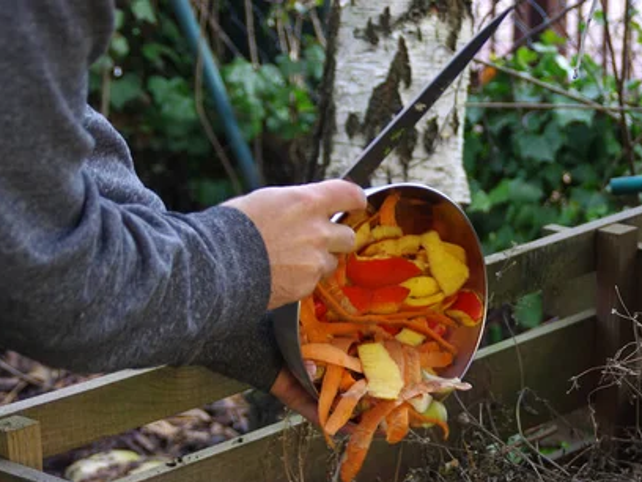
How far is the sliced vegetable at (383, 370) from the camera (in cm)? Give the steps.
Edges: (374, 342), (389, 400)
Physical span ≈ 8.8 cm
Span in pixels = √((389 − 374)² + (400 − 342)²) = 60 px
Focal length ≈ 1270 px
Distance = focal length × physical span / span in pixels = 1270 × 8.8 / 60 = 186.3 cm
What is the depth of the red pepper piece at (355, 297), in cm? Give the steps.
Edges: (342, 291), (371, 291)
Physical span ≈ 4.4 cm
Span in pixels = 371 − 342 = 29 px
Distance = focal length × physical span / span in pixels = 1270 × 4.4 / 29 = 192.7 cm
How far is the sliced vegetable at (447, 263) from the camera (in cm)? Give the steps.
Edges: (433, 231), (455, 294)
Physical span ≈ 10.2 cm
Span in pixels = √((455 − 433)² + (294 − 231)²) = 67 px
Distance = focal length × physical span / span in pixels = 1270 × 10.2 / 67 = 193.3 cm
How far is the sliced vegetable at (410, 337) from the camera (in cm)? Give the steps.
Edges: (398, 333), (422, 343)
Physical span ≈ 4.0 cm
Span in pixels = √((422 − 398)² + (343 − 333)²) = 26 px
Distance = focal length × physical span / span in pixels = 1270 × 4.0 / 26 = 195.4 cm
